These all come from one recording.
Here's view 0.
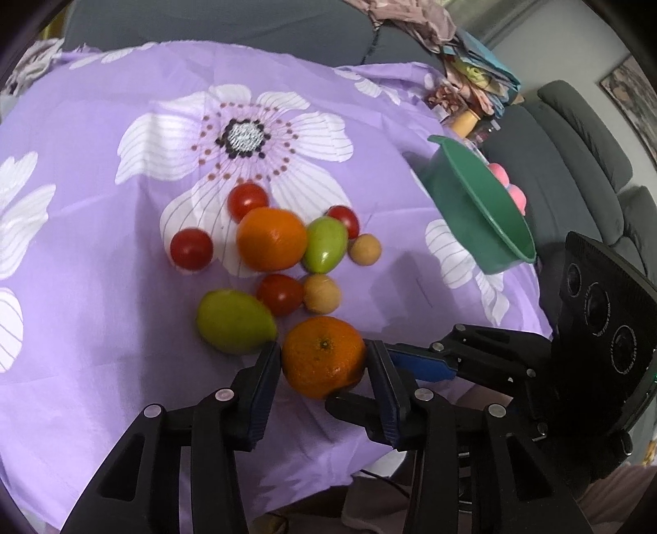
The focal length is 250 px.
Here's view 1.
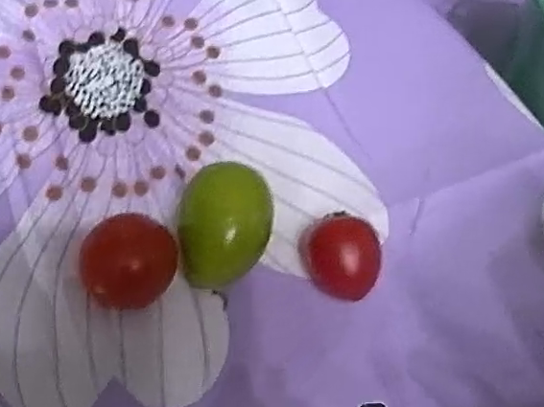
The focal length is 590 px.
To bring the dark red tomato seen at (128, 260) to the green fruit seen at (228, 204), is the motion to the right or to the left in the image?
right
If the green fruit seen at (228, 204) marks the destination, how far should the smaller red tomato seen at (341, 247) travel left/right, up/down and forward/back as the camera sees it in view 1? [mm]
40 to the left, 14 up, 9 back
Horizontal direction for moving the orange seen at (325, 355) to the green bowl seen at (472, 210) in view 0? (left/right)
right
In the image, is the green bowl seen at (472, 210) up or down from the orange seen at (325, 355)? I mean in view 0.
up
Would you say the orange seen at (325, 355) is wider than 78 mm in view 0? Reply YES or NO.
NO
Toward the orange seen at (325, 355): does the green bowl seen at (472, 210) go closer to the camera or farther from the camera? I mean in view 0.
closer
